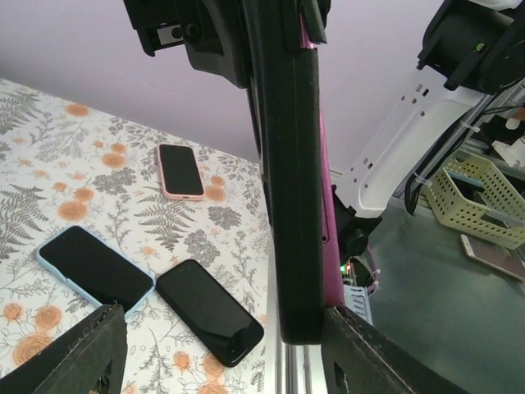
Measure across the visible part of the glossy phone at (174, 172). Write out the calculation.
Physical size: about 7.7 cm
Edge pixels: (159, 174), (198, 170)
Size in the image = sqrt((198 - 159)^2 + (174 - 170)^2) = 39 px
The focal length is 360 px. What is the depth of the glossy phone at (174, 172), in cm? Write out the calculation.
Depth = focal length * physical size / size in the image = 360 * 7.7 / 39 = 71.1 cm
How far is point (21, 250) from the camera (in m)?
0.464
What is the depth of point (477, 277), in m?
0.710
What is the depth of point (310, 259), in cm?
9.0
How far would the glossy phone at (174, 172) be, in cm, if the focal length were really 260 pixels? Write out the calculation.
Depth = focal length * physical size / size in the image = 260 * 7.7 / 39 = 51.3 cm
